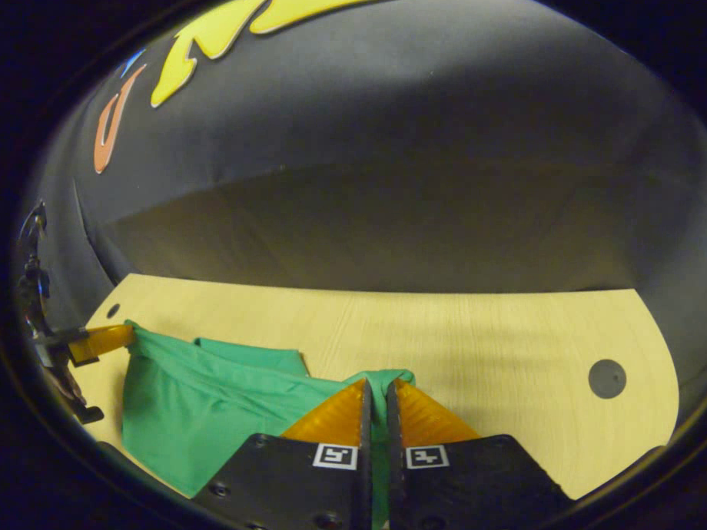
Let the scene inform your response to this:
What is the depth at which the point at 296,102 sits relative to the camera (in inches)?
5.50

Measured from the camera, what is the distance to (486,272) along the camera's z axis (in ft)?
0.74

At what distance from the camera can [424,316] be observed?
0.24m

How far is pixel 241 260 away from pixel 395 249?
194 mm

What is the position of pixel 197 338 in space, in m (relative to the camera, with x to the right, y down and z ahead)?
(-0.200, 0.101, 0.253)

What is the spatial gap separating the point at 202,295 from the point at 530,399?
442mm

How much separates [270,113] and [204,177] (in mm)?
106

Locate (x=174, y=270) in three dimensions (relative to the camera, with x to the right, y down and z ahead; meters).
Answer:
(-0.338, 0.008, 0.371)

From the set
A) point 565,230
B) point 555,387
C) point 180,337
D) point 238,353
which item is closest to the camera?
point 555,387

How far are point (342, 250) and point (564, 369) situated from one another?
0.847ft

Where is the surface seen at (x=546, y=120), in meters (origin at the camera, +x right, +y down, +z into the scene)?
(0.126, -0.116, 0.099)

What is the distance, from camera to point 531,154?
124 millimetres

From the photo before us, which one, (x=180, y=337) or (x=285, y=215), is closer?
(x=285, y=215)

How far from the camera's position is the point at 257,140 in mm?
168

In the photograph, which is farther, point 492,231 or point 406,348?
point 406,348

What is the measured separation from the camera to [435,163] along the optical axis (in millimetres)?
155

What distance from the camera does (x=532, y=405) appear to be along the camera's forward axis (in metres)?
0.13

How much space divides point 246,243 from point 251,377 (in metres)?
0.16

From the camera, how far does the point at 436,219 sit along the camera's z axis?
193mm

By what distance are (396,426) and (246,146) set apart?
239 mm

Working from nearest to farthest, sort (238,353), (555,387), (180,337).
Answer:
(555,387)
(238,353)
(180,337)

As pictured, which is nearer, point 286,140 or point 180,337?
point 286,140

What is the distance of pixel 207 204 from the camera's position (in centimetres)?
23.0
